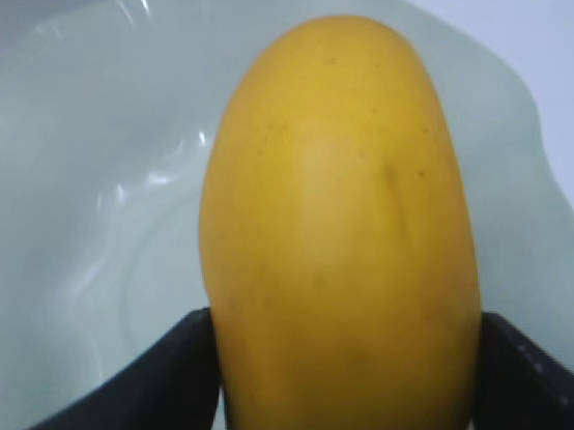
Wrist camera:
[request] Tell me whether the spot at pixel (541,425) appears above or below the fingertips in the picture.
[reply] below
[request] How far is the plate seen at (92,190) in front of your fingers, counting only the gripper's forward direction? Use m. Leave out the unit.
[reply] 0.110
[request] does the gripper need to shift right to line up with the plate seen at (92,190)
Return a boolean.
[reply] false
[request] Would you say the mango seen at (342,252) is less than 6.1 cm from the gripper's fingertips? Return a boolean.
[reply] true
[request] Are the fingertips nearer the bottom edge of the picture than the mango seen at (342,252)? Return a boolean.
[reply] true
